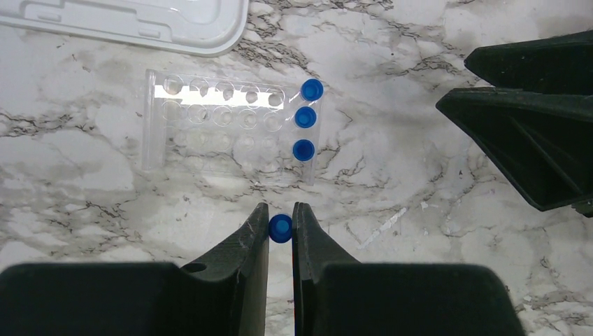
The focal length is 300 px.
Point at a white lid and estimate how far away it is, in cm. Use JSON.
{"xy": [196, 27], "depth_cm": 23.6}
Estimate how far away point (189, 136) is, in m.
0.260
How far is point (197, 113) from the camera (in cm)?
25.8
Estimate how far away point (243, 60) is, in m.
0.257
